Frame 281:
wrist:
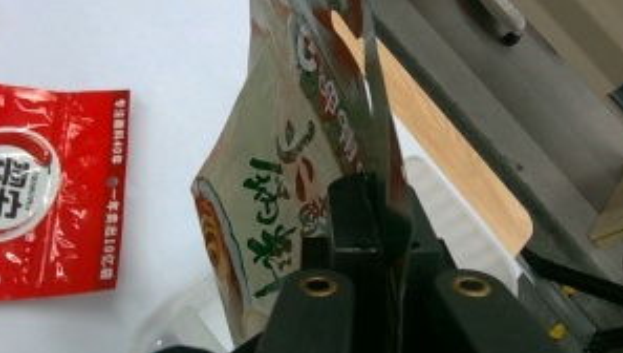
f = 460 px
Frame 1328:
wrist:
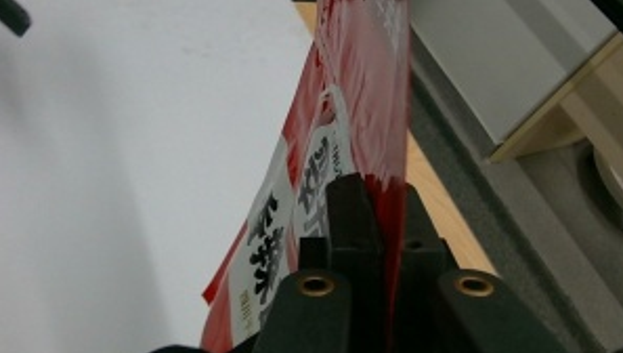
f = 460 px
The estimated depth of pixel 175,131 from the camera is 46.2 cm.
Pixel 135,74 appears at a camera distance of 48.7 cm.
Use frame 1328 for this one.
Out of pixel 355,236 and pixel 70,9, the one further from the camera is pixel 70,9.
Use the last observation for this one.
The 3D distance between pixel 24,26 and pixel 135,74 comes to 11.8 cm.
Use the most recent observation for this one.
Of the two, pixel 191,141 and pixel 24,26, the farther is pixel 191,141.
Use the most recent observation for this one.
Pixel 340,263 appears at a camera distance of 7.8 cm.
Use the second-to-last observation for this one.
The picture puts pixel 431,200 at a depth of 34.6 cm.
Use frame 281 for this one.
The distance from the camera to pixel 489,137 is 150.5 cm.
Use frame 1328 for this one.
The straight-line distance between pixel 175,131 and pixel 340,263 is 41.3 cm.
